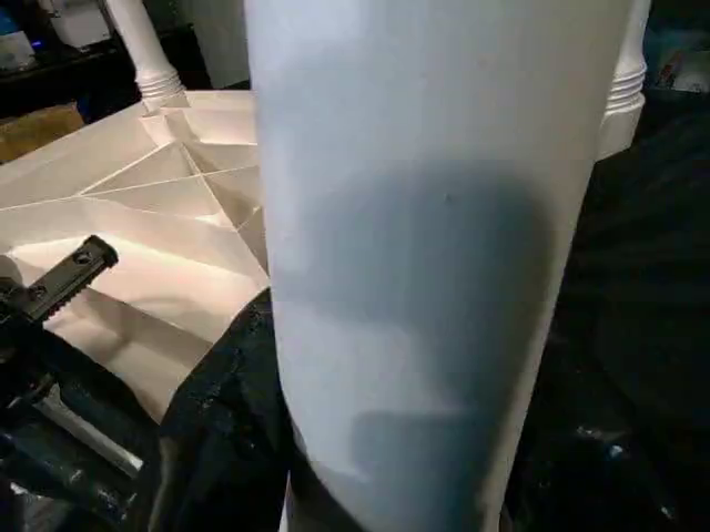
Input: Let me know the depth of the leg at <412, 243>. Give it in cm. Roughly is fine.
Output: 5 cm
Input: Depth of point <373, 427> from the viewer? Give it in cm. Roughly is fine.
Output: 6 cm
Input: Estimate the camera's range to point <94, 406>. Give it in cm. Roughly is fine.
Output: 18 cm
Input: Where along the depth axis is point <308, 326>, counting from the camera? Give it in cm. Roughly is fine.
Output: 6 cm
